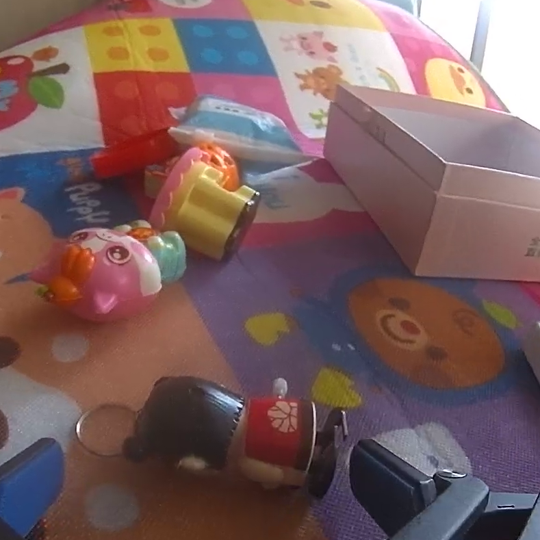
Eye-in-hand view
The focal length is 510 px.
**Question:** Suppose two grippers wait at opposite side edges of the image. Which one, right or left, has the shorter reach to the pink pig toy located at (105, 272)?
**Answer:** Left

**Question:** If every pixel's x were replaced by width minus x, which side would the pink pig toy land on, left or right?
**Answer:** Right

